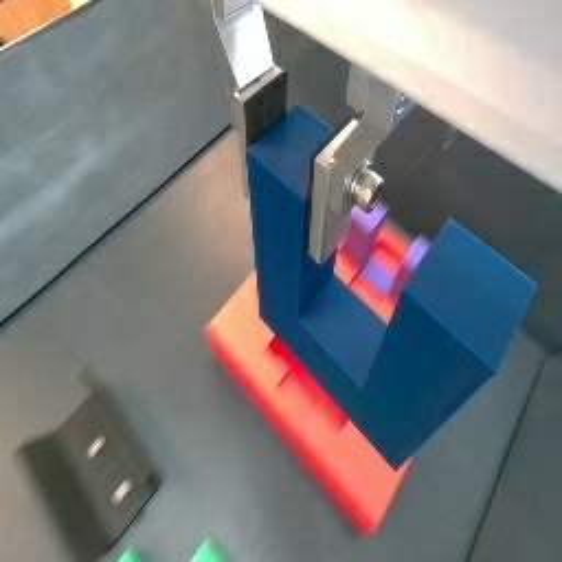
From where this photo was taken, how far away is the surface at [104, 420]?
39 cm
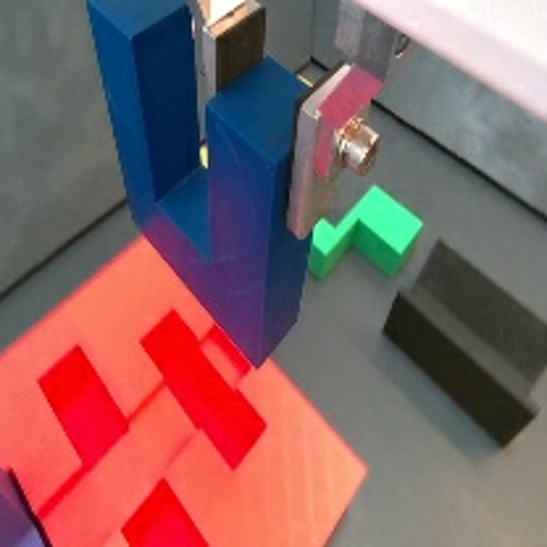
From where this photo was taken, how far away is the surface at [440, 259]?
41 cm
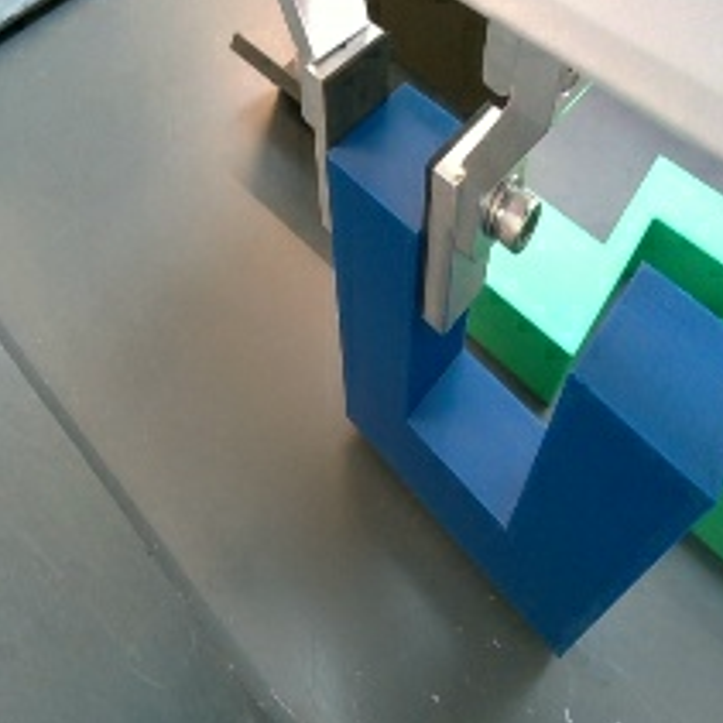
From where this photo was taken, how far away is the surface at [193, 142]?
29 cm
